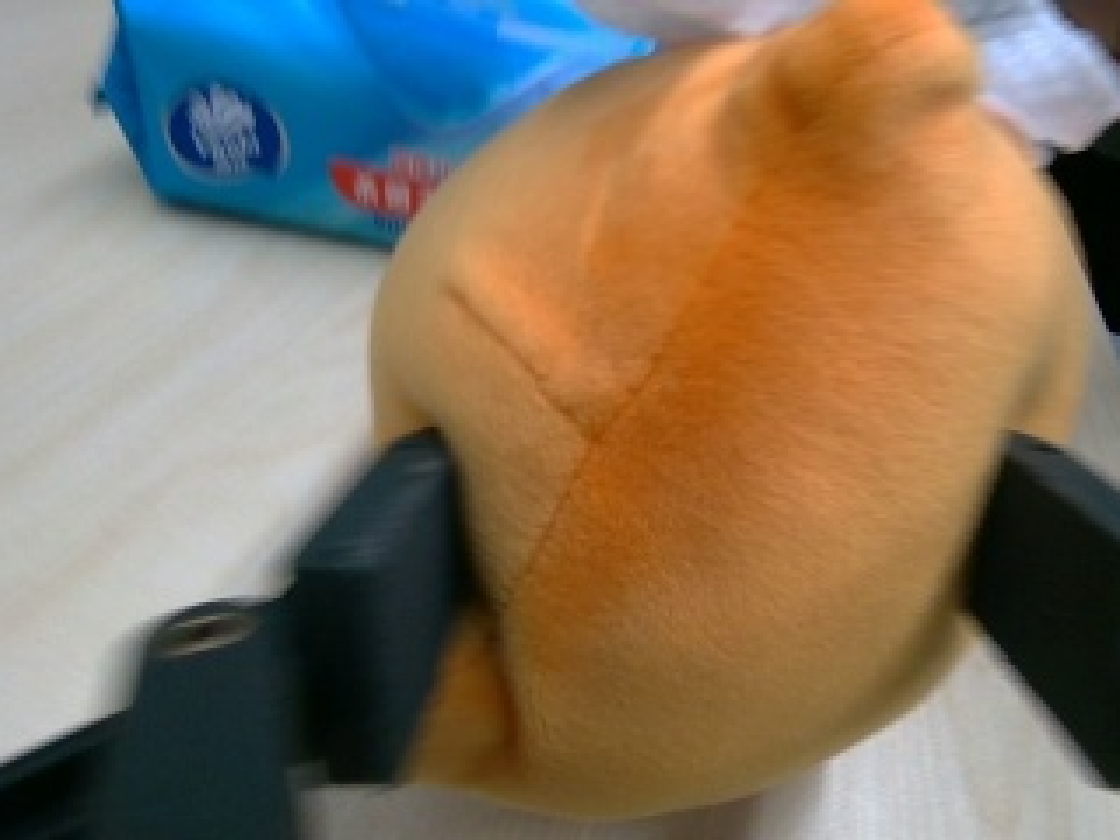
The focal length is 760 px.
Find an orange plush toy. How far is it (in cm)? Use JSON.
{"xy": [733, 316], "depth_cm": 7.6}
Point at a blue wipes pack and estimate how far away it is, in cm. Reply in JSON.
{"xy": [306, 110], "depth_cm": 21.9}
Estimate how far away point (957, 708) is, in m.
0.165
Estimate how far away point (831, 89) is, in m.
0.073
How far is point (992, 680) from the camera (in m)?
0.171
